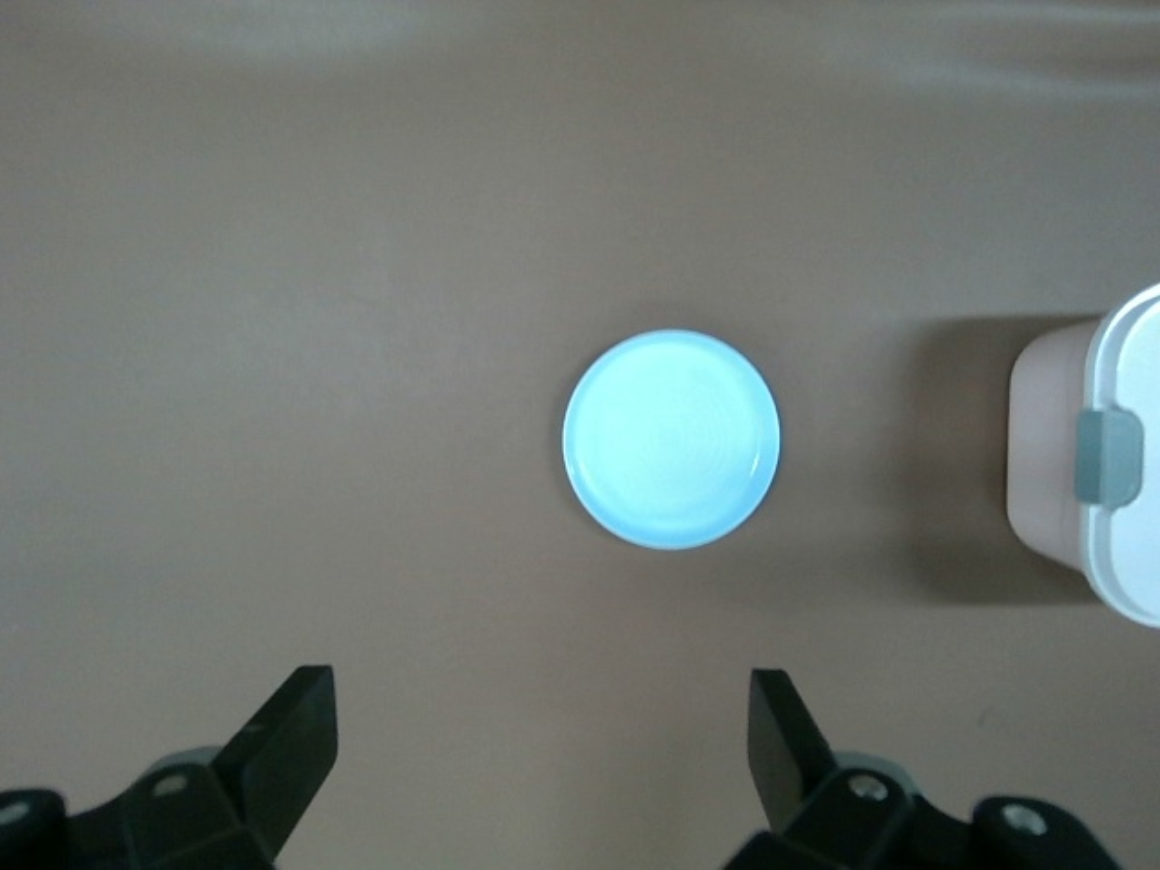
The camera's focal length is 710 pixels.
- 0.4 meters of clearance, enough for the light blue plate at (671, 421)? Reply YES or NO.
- YES
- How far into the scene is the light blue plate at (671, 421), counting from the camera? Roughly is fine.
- I'd say 0.61 meters.
